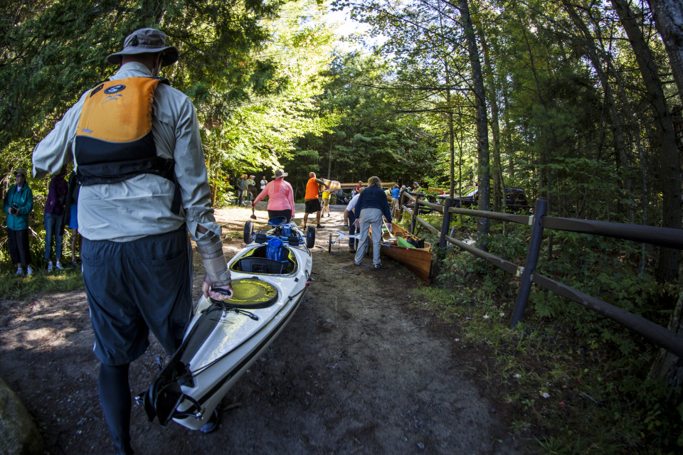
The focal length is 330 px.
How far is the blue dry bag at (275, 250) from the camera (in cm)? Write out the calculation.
Opposite edges: (276, 237), (276, 260)
True size ≈ 32.4 cm
Size in pixels = 260 − 237 = 23 px
Depth = focal length × true size / size in pixels = 330 × 32.4 / 23 = 464.9 cm
